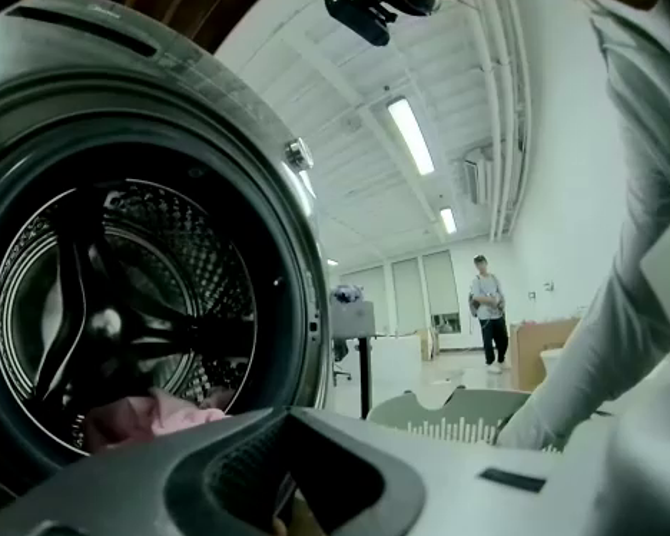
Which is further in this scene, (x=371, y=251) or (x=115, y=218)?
(x=371, y=251)

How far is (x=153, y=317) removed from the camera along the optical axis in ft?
1.460

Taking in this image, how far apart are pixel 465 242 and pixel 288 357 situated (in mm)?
6027

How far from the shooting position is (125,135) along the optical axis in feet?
0.401

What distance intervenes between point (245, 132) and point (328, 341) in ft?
1.145

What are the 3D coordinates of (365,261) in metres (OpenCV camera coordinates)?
(0.857, -0.185, 6.115)

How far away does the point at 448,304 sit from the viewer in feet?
16.963

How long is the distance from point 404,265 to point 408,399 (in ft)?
18.779

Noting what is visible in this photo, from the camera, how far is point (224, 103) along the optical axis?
0.739 ft

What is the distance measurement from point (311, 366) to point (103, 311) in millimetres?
533

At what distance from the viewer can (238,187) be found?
0.249m

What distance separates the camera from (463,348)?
468.7 cm

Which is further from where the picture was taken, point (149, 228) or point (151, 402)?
point (149, 228)

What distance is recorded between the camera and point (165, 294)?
0.489 meters

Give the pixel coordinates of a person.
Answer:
(488,308)

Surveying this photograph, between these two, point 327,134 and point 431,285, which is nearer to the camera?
point 327,134

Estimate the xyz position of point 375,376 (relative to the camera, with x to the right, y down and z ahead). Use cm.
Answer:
(63.5, 152.8, 289.3)

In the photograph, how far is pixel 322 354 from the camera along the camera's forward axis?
1.139ft
